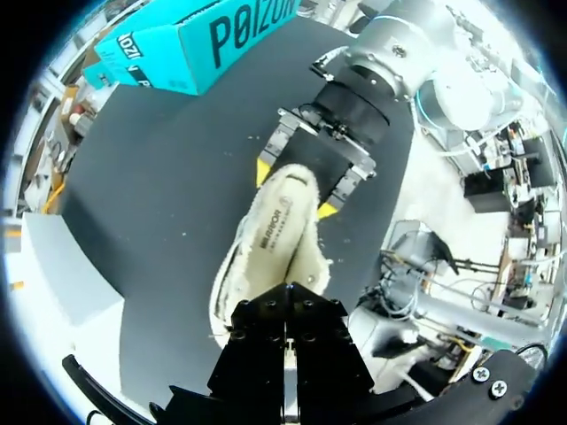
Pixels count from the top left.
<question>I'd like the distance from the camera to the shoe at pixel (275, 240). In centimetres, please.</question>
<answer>Around 23.1 centimetres</answer>
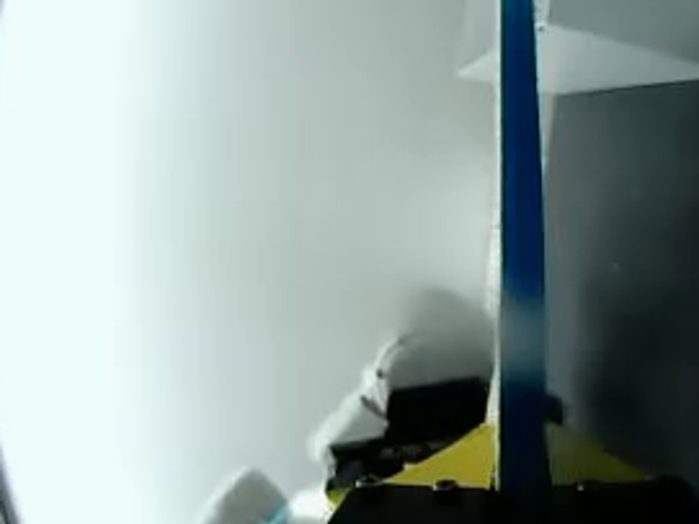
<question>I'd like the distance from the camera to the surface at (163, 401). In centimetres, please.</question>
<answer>Around 133.4 centimetres</answer>
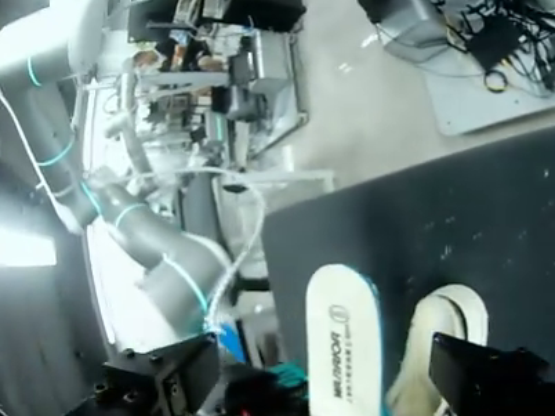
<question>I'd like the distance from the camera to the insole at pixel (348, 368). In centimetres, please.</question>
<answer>Around 16.2 centimetres</answer>
